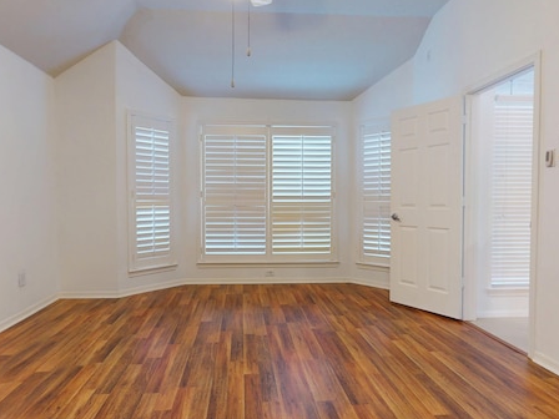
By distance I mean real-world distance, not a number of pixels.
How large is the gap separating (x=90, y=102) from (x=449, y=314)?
4247mm

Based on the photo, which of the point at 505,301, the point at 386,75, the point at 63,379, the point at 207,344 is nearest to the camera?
the point at 63,379

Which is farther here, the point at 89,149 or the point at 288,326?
the point at 89,149

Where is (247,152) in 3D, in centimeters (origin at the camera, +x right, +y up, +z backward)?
(-43, 76, -473)

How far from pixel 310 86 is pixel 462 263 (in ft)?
8.88

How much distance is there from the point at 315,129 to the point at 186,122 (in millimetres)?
1726

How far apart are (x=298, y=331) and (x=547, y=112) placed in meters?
2.41

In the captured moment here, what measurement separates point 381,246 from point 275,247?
1.37 m

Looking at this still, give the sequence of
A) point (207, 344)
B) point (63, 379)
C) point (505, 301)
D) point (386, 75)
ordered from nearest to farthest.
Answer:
point (63, 379) → point (207, 344) → point (505, 301) → point (386, 75)

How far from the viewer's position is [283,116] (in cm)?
480

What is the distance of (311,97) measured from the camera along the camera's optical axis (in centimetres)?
477

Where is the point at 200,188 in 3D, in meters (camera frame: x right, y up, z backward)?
(-1.07, 0.28, -4.71)

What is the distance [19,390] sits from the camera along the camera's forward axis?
6.62ft

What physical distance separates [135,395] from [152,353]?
56 cm

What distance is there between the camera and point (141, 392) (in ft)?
6.65

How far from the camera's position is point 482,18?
3.01 m

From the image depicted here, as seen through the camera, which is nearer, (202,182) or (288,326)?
(288,326)

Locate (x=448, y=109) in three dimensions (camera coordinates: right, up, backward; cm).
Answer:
(157, 93, -336)

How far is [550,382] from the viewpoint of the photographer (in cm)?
225

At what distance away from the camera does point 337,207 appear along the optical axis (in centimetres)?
487

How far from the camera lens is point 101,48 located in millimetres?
3708

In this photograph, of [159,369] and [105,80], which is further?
[105,80]

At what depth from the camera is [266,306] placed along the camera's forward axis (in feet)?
12.3
